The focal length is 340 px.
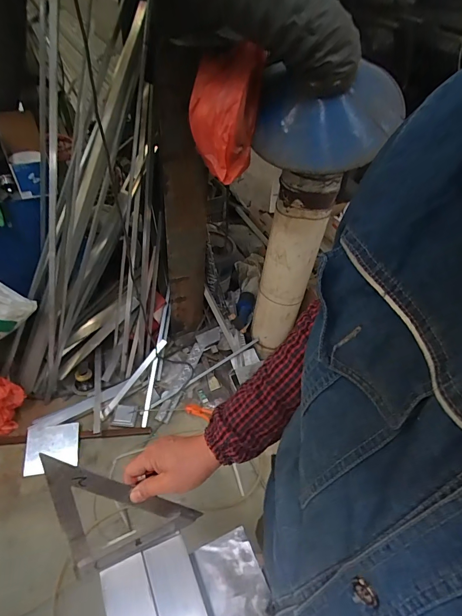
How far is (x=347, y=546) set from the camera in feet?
0.795

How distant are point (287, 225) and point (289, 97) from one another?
1.303ft

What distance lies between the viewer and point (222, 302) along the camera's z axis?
5.711 ft

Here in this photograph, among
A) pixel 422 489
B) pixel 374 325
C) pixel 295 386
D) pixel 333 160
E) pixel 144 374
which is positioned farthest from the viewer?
pixel 144 374

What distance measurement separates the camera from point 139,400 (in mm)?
1524

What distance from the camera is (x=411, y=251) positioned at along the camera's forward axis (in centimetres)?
23.2

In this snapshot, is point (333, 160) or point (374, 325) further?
point (333, 160)

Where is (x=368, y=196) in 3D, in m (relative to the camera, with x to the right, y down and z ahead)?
(0.109, -0.088, 0.273)

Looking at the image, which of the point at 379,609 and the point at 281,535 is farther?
the point at 281,535

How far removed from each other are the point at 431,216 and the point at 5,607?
1476 millimetres

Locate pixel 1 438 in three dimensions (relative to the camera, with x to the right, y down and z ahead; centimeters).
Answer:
(-90.7, 51.7, 135.5)

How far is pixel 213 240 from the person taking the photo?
171.9 centimetres

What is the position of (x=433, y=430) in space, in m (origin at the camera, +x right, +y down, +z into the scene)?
(0.110, 0.067, 0.187)

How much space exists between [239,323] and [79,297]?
76.0 cm

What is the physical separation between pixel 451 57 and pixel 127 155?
2014 mm

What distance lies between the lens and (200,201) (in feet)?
4.222

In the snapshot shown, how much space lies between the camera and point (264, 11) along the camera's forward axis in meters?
0.711

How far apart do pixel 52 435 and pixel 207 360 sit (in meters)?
0.719

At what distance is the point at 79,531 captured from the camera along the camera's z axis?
48.5 centimetres

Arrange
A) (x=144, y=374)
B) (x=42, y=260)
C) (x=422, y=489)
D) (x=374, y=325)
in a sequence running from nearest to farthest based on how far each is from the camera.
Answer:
(x=422, y=489) < (x=374, y=325) < (x=42, y=260) < (x=144, y=374)

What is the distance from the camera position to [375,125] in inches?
36.52

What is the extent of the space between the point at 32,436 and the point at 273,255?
46.67 inches

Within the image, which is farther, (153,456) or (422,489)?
(153,456)
